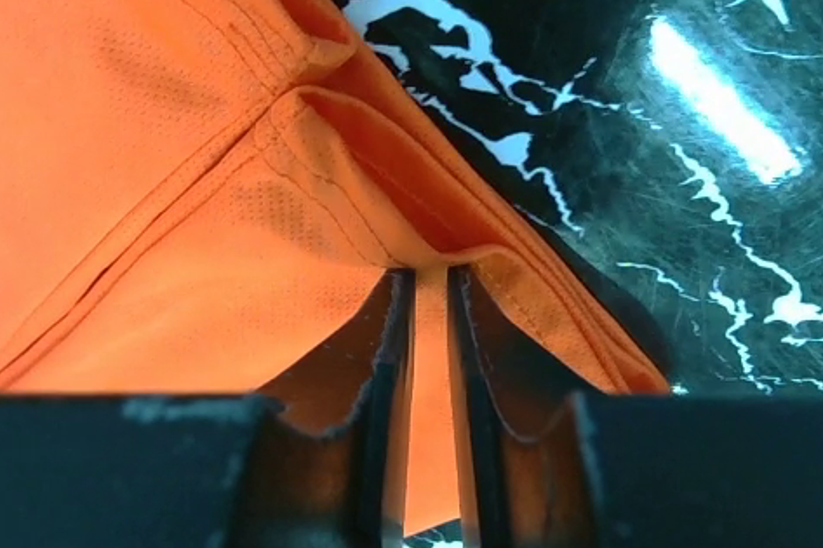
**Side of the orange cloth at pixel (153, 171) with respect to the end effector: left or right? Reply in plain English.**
Easy: left.

